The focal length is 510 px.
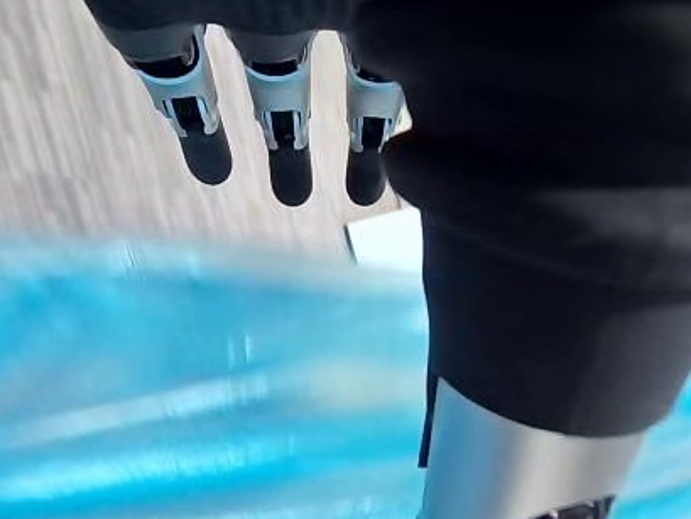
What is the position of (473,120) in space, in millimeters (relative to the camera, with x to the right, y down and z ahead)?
(16, -17, 63)

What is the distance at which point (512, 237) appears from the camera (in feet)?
0.21

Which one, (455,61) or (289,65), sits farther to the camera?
(289,65)

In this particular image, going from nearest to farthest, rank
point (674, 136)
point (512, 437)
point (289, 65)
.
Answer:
point (674, 136)
point (512, 437)
point (289, 65)

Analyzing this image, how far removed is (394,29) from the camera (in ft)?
0.21

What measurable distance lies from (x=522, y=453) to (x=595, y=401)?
0.051 feet

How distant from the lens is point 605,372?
7.1 cm

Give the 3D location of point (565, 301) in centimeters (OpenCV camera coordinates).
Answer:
(3.0, 0.6, 6.6)

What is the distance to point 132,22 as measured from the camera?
0.10 meters

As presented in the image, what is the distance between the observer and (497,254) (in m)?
0.07

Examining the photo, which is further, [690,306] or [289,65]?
[289,65]

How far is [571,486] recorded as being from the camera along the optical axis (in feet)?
0.27

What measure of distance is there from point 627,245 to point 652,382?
3.0cm

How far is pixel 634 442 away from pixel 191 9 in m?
0.10

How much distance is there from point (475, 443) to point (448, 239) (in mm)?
37

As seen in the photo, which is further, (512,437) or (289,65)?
(289,65)

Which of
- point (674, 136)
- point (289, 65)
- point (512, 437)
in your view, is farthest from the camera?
point (289, 65)

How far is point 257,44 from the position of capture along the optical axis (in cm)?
12.8

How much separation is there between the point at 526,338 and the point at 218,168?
0.15m

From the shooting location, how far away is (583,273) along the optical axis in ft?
0.20

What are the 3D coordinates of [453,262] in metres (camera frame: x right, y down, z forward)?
(0.016, 0.001, 0.076)

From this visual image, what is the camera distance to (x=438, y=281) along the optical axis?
0.267 ft

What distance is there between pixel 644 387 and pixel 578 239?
0.03 metres
